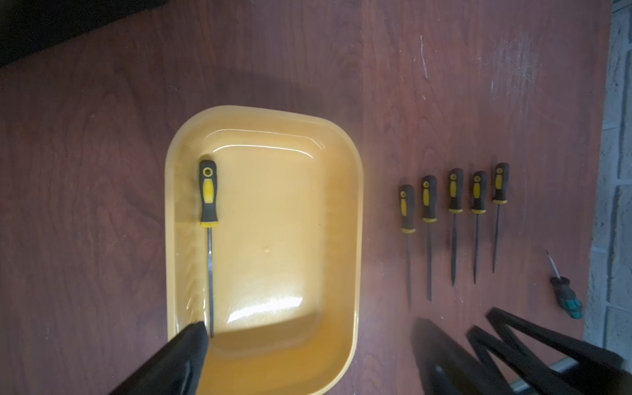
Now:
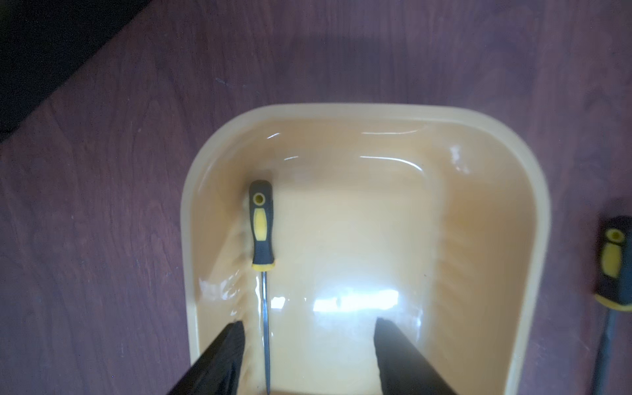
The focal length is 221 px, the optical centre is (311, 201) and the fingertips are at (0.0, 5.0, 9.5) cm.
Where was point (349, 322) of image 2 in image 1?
[273, 264]
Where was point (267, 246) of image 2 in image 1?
[213, 207]
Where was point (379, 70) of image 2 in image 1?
[285, 97]
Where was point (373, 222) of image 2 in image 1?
[285, 190]
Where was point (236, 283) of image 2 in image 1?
[188, 240]
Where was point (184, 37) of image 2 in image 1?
[143, 53]
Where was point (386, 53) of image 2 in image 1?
[288, 88]
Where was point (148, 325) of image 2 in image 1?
[85, 298]
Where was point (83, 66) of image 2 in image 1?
[33, 56]
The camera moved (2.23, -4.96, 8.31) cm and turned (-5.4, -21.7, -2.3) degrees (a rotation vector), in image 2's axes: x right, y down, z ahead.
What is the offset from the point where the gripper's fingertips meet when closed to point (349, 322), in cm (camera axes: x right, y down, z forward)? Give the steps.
In image 1: (273, 264)
Lens distortion: small
Corrected for the turn = (273, 264) rotated by (5.4, 21.7, 2.3) degrees = (356, 242)
Shift in y = 242 − 322 = -80 px
Pixels from centre = 242 − 201 = 41 px
Depth = (focal length × move down − pixels from centre × move ahead) ÷ shift = (221 × (-4.96) − 41 × 8.31) ÷ (-80) = (-1096.16 − 340.71) ÷ (-80) = -1436.87 ÷ (-80) = 18.0 cm
Right of the camera ≈ 3.0 cm
Down from the camera ≈ 9.2 cm
From the fingertips = (right, down, depth) − fingertips = (3.0, 9.2, 18.0) − (0.0, 5.0, 9.5) = (3.0, 4.2, 8.5) cm
Between the fingers? no
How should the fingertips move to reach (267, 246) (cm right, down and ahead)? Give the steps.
In image 1: (213, 207)
Lens distortion: small
Corrected for the turn = (213, 207) rotated by (5.4, 21.7, 2.3) degrees = (303, 184)
Shift in y = 184 − 246 = -62 px
Pixels from centre = 184 − 201 = -17 px
Depth = (focal length × move down − pixels from centre × move ahead) ÷ shift = (221 × (-4.96) − (-17) × 8.31) ÷ (-62) = (-1096.16 − (-141.27)) ÷ (-62) = -954.89 ÷ (-62) = 15.4 cm
Right of the camera ≈ -3.1 cm
Down from the camera ≈ 2.9 cm
From the fingertips = (right, down, depth) − fingertips = (-3.1, 2.9, 15.4) − (0.0, 5.0, 9.5) = (-3.1, -2.1, 5.9) cm
Between the fingers? no
